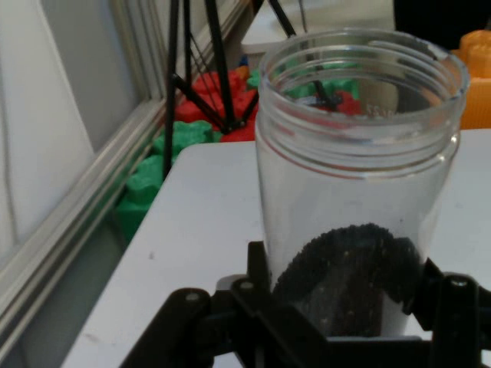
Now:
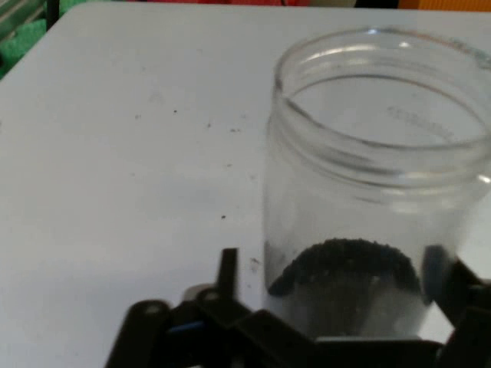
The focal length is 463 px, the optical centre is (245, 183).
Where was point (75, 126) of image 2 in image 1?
[206, 251]
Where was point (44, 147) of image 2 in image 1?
[188, 269]
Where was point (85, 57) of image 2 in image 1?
[201, 194]
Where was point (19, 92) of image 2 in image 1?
[161, 226]
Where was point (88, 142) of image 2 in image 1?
[217, 264]
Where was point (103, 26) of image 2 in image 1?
[208, 165]
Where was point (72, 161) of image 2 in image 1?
[210, 279]
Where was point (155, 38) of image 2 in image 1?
[248, 173]
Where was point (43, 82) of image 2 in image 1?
[175, 217]
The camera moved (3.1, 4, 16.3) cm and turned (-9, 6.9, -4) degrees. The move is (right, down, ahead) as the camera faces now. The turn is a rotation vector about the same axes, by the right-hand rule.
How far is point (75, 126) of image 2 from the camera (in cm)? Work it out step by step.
In image 1: (206, 251)
Lens distortion: small
Without the rotation = (206, 251) rotated by (9, -6.9, 4) degrees = (147, 173)
Disparity in x = 147 - 75 = 72 px
Pixels from centre = 147 - 245 = -98 px
Depth = (focal length * move right - pixels from centre * move ahead) / disparity = (463 * 3.1 - (-98) * 16.3) / 72 = (1435.3 - (-1597.4)) / 72 = 3032.7 / 72 = 42.1 cm
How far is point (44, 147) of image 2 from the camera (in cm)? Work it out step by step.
In image 1: (188, 269)
Lens distortion: small
Without the rotation = (188, 269) rotated by (9, -6.9, 4) degrees = (128, 190)
Disparity in x = 128 - 44 = 84 px
Pixels from centre = 128 - 245 = -117 px
Depth = (focal length * move right - pixels from centre * move ahead) / disparity = (463 * 3.1 - (-117) * 16.3) / 84 = (1435.3 - (-1907.1)) / 84 = 3342.4 / 84 = 39.8 cm
